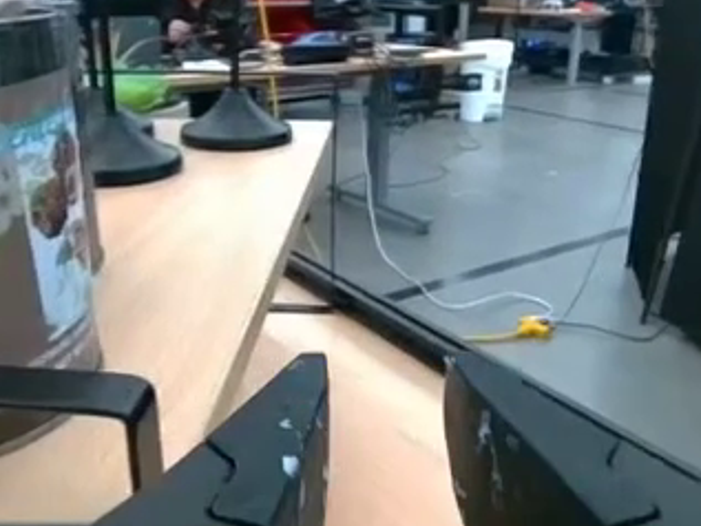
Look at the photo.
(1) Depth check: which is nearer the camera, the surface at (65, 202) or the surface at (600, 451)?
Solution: the surface at (600, 451)
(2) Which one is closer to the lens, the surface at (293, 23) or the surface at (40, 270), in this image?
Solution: the surface at (40, 270)
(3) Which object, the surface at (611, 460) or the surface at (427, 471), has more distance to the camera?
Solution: the surface at (427, 471)
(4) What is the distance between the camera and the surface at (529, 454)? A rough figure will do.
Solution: about 7cm
